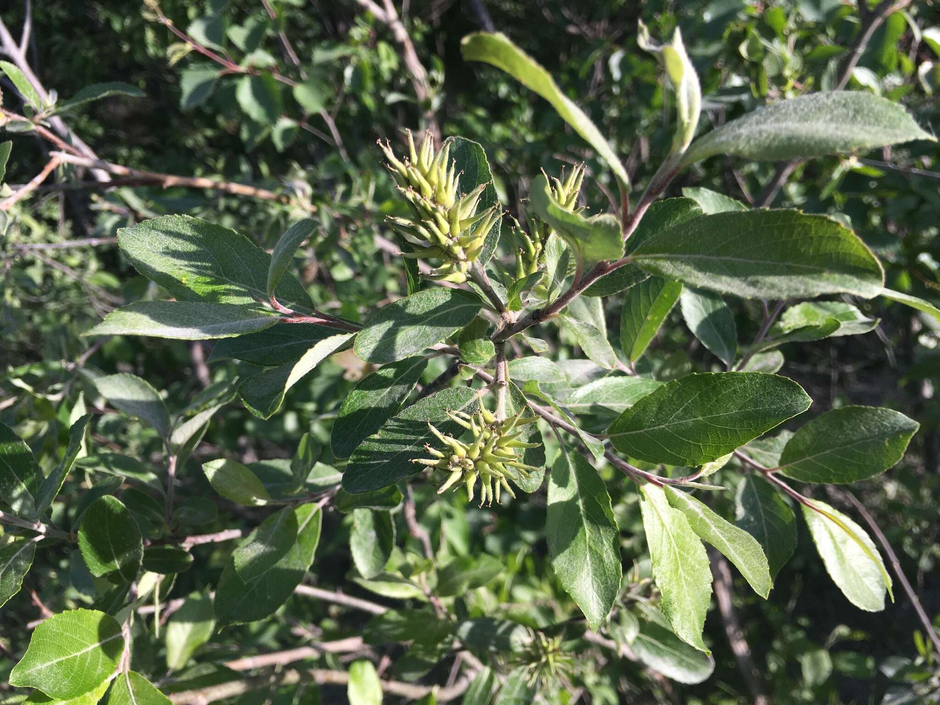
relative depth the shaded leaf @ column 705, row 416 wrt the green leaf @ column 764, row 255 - 36mm.
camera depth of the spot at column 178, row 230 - 175mm.
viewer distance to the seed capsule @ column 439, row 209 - 145mm.
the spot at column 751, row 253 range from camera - 130mm.
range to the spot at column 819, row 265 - 124mm.
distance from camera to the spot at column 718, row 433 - 163mm.
